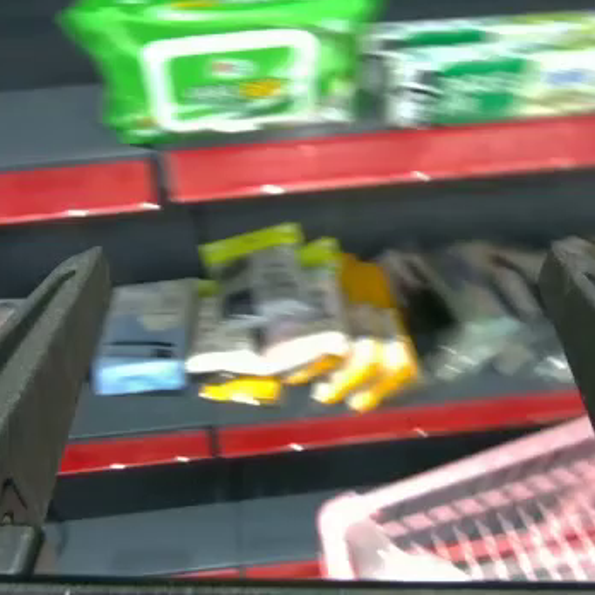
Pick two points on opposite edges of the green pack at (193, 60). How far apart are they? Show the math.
Actual size ≈ 18.5 cm
Opposite edges: (99, 66), (358, 52)
Apparent size = √((358 - 99)² + (66 - 52)²) = 259 px
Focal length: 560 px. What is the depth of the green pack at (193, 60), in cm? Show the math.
Distance = focal length × actual size / apparent size = 560 × 18.5 / 259 = 40.0 cm
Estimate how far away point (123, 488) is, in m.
1.064
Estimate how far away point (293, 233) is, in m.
0.862
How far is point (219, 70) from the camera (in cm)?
39.4
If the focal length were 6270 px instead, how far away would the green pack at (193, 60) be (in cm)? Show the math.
Distance = focal length × actual size / apparent size = 6270 × 18.5 / 259 = 447.9 cm
